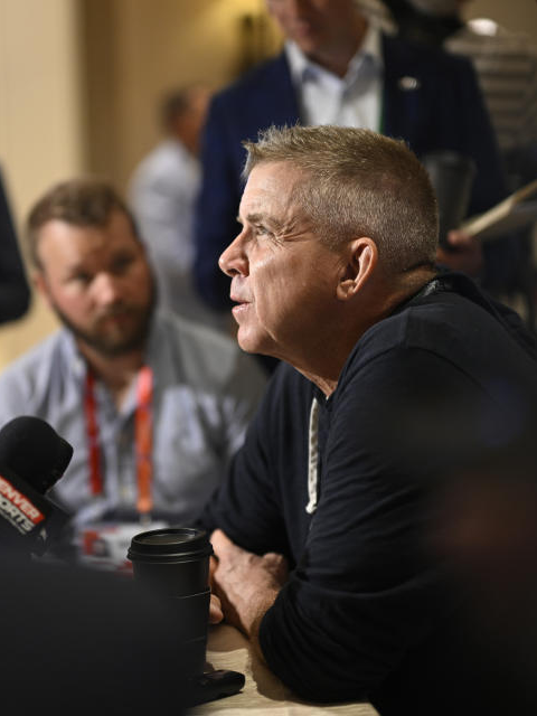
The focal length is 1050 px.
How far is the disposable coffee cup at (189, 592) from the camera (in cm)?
137.2
